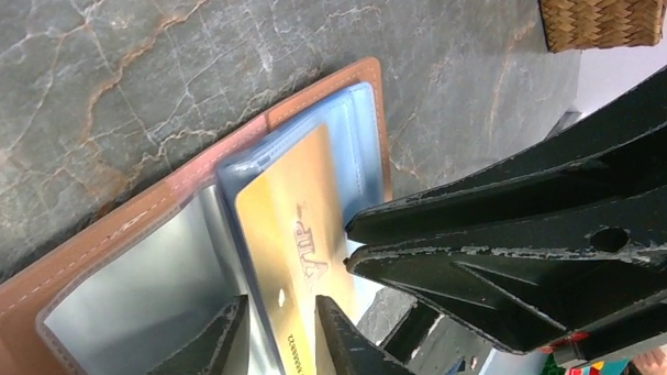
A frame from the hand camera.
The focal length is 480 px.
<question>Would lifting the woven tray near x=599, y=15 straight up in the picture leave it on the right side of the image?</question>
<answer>yes</answer>
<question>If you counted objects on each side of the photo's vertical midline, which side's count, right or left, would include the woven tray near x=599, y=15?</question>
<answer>right</answer>
